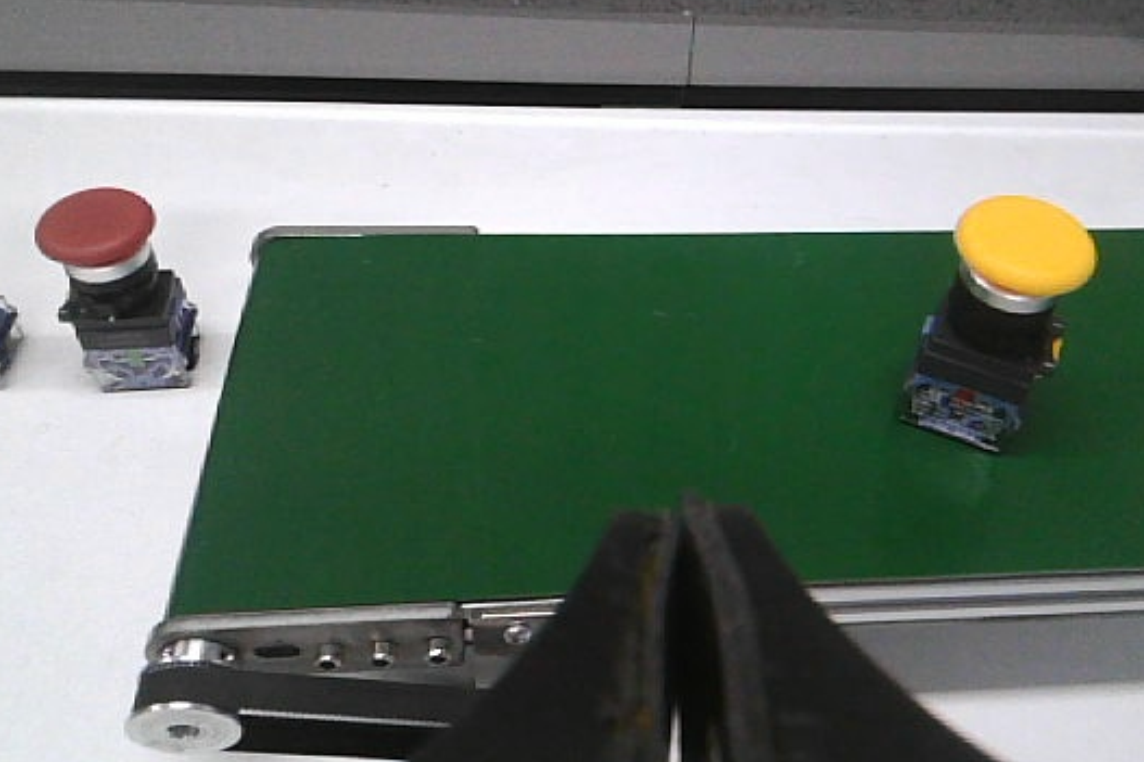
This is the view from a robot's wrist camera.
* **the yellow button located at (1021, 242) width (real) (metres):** 0.037
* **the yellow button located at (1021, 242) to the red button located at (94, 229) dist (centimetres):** 30.7
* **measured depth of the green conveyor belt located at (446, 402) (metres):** 0.338
